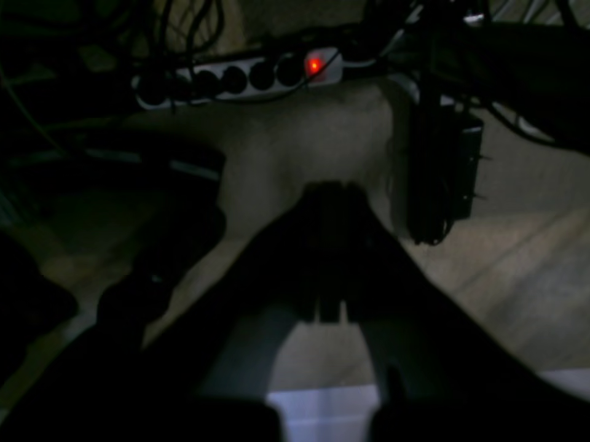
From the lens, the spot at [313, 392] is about 1001 mm away.
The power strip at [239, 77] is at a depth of 483 mm.
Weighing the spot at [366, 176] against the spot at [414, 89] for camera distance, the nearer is the spot at [414, 89].
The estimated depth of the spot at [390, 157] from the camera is 635 mm.
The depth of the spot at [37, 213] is 691 mm.
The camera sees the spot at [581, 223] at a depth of 686 mm.
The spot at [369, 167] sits 648 mm from the camera.
